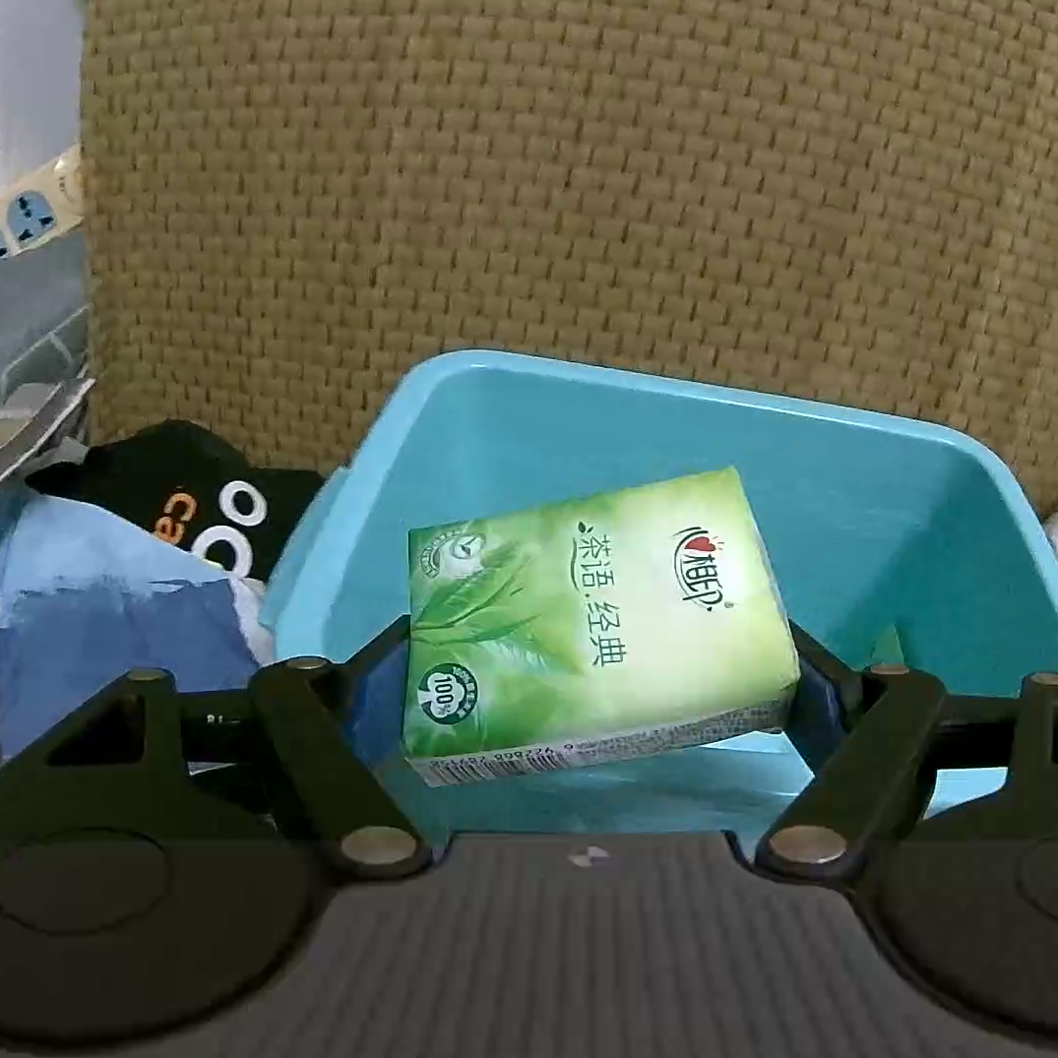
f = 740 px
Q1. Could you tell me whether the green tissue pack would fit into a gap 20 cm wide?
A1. Yes

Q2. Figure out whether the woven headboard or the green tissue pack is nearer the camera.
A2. Going with the green tissue pack.

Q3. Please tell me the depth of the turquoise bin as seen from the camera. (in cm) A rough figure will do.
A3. About 32 cm from the camera.

